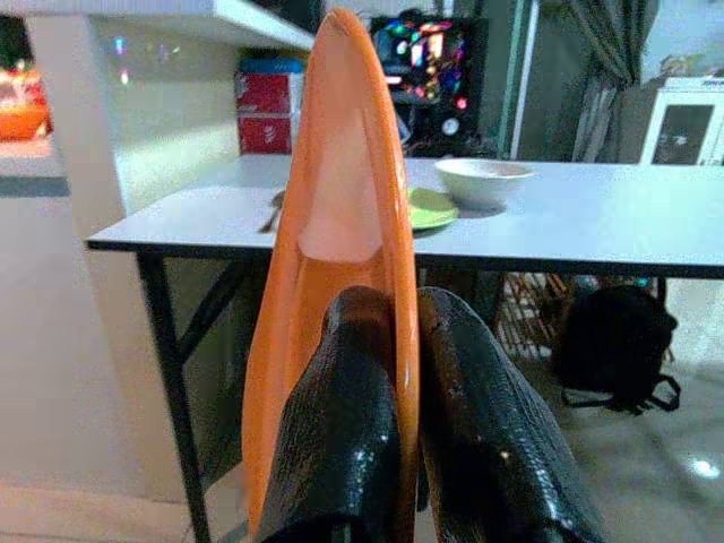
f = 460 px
how much further back is the spot at (205, 127) compared to the spot at (284, 291)
In m, please. Round it. Digits only.

0.82

What's the distance from my viewpoint to the spot at (311, 115), in m? Round it. Digits only.

0.17

Find the distance between the spot at (440, 310) and the camera. In m, please. Round it. Digits only.

0.08

Can you tell me which is farther away, the spot at (391, 364) or the spot at (128, 51)?

spot at (128, 51)

From where this photo was taken, how far away is the spot at (58, 35), in m? Round it. Digits only.

0.65

